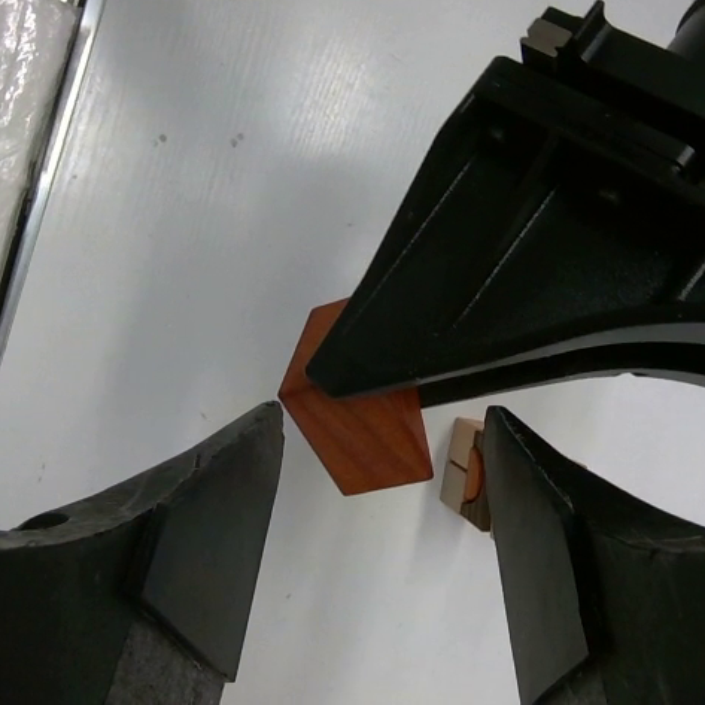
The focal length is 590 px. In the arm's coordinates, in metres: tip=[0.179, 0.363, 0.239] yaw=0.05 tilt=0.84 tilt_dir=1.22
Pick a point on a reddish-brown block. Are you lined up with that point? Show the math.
Reddish-brown block: at (368, 440)
Spot straight below the gripper: (372, 411)
Gap right in the image ≈ 0.000 m
Gap up in the image ≈ -0.010 m
Image right, in the arm's axes = (cos(yaw), sin(yaw)) = (cos(0.05), sin(0.05)) = (0.999, 0.050)
Image up, in the arm's axes = (-sin(yaw), cos(yaw)) = (-0.050, 0.999)
Move = gap right · image right + gap up · image up = 0.000 · (0.999, 0.050) + (-0.010) · (-0.050, 0.999) = (0.001, -0.010) m
Target = tip + move = (0.179, 0.363) + (0.001, -0.010) = (0.180, 0.353) m
Length of the move = √(0.001² + (-0.010)²) = 0.010 m
Lined up (within 0.02 m)? 0.010 < 0.02, so yes
